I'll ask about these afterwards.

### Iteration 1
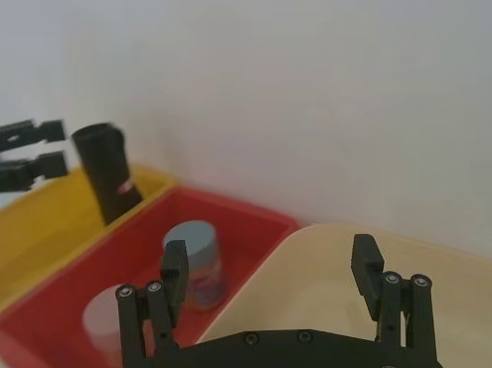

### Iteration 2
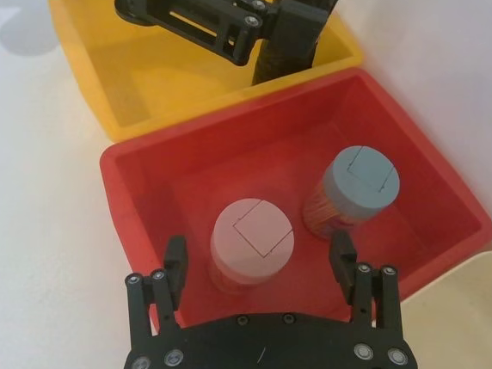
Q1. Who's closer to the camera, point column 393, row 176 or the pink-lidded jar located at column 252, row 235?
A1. the pink-lidded jar located at column 252, row 235

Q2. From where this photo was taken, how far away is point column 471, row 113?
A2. about 26 centimetres

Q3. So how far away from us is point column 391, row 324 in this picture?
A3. about 13 centimetres

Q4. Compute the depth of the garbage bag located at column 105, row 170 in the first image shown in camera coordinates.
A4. about 43 centimetres

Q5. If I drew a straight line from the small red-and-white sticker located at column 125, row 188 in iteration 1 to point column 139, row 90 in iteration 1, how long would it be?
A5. about 12 centimetres

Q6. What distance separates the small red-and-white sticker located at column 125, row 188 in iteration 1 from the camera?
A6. about 45 centimetres

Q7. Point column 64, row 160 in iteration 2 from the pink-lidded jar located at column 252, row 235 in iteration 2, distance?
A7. about 20 centimetres

